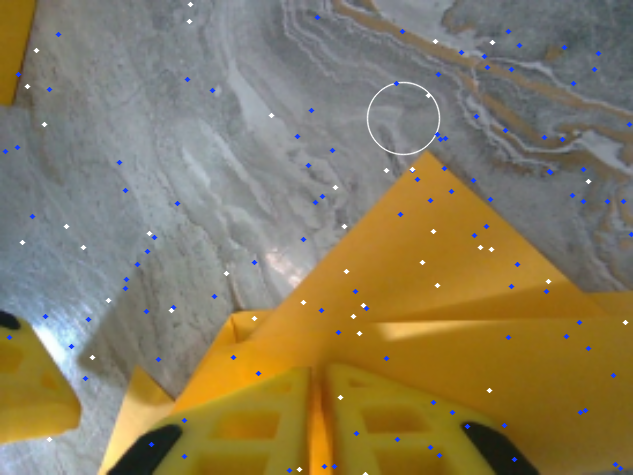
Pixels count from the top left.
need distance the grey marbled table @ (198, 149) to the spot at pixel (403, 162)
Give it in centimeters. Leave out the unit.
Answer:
5.6
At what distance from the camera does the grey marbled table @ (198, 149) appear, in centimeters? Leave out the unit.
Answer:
10.4
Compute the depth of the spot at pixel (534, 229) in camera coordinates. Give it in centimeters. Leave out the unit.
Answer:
7.1
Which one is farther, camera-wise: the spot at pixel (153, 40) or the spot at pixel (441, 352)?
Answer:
spot at pixel (153, 40)
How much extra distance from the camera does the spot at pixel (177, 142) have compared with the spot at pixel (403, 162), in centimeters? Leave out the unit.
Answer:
2.6
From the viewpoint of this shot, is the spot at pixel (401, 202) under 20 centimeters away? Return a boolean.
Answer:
true
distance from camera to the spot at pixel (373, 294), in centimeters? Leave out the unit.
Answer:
8.5
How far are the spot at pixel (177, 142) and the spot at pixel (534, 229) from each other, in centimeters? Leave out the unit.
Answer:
9.0
